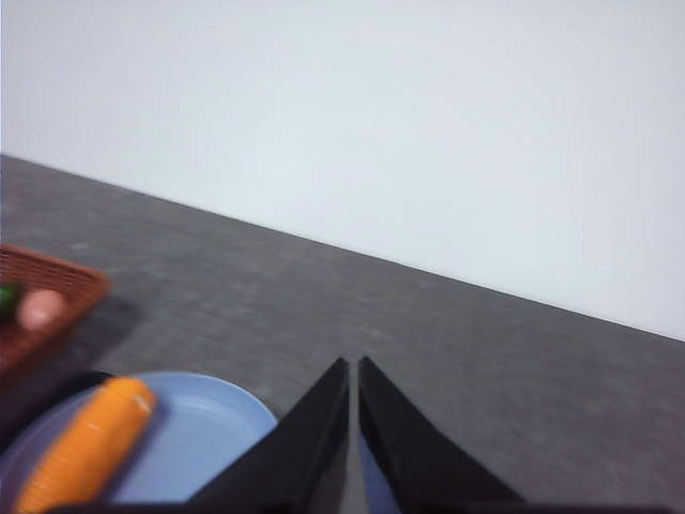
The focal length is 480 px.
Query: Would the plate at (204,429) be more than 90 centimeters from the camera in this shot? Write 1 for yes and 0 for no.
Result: 0
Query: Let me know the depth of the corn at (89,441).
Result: 34.3 centimeters.
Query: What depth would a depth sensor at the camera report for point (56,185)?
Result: 83.3 centimeters.
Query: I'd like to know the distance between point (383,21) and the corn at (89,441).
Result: 57.0 centimeters.
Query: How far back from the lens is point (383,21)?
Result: 63.1 centimeters.
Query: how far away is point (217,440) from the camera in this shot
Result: 41.1 centimeters.
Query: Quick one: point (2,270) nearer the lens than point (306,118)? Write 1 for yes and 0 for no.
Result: 1
